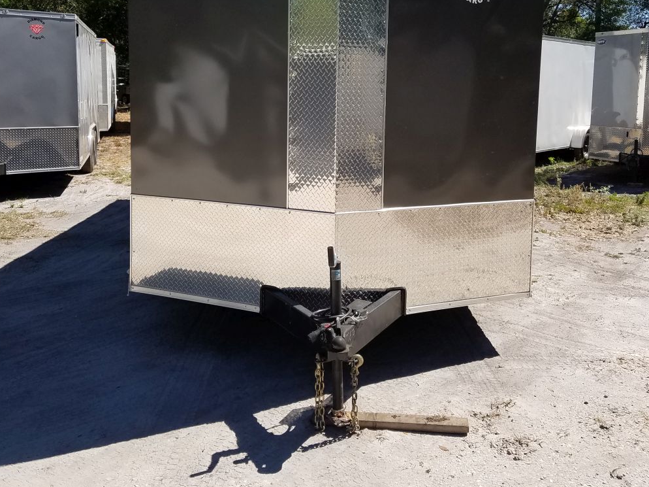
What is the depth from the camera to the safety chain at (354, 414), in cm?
318.0
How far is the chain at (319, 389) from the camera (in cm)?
318.0
